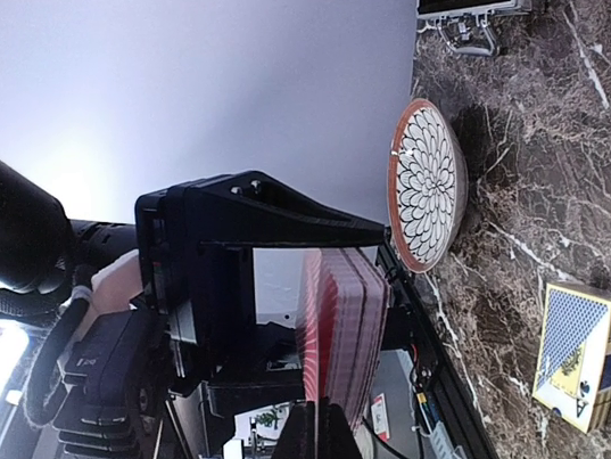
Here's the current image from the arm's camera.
The surface at (93, 163) sits 58.8 centimeters from the camera.
Looking through the camera, the surface at (331, 183) is about 64.8 centimeters away.
The distance from the surface at (331, 183) to the surface at (51, 359) is 57.9 centimeters.
As for the surface at (52, 265) and the surface at (121, 226), the farther away is the surface at (121, 226).
Looking at the surface at (329, 245) and the surface at (60, 5), the one further back is the surface at (60, 5).
The straight-line distance between the surface at (121, 226) and the surface at (52, 265) is 4.6 centimeters.
The camera sees the surface at (51, 359) at a depth of 9.3 centimeters.
